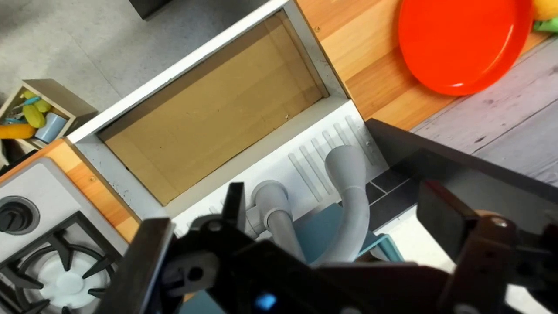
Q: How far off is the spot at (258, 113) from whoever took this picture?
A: 50.8 centimetres
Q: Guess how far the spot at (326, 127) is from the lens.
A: 42.6 centimetres
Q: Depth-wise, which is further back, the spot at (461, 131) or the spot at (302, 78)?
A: The spot at (302, 78)
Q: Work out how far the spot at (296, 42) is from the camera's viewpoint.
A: 47.2 centimetres
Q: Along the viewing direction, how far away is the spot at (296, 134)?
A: 43.1 centimetres
